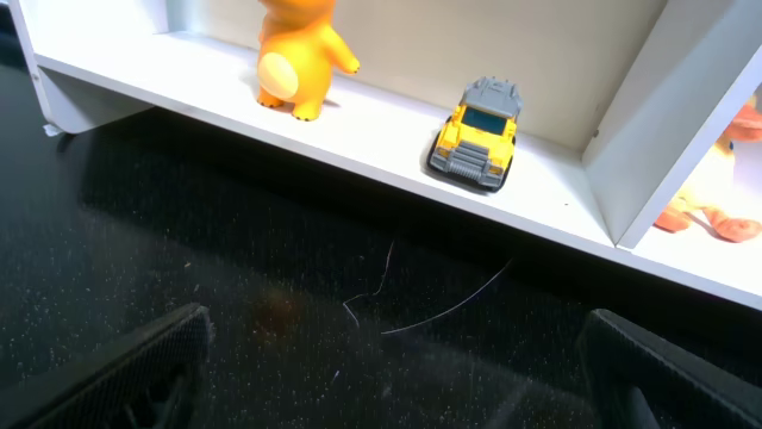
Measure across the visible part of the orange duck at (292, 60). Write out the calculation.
Physical size ≈ 8.5 cm
Endpoints: (257, 60), (357, 60)
Apparent size = 357 - 257 = 100 px
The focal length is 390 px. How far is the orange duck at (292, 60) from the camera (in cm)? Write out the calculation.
Depth = focal length × physical size / apparent size = 390 × 8.5 / 100 = 33.1 cm
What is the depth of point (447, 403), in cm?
25.5
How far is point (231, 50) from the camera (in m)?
0.473
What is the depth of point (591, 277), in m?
0.408
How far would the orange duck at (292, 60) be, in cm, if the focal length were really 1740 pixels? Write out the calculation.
Depth = focal length × physical size / apparent size = 1740 × 8.5 / 100 = 147.9 cm
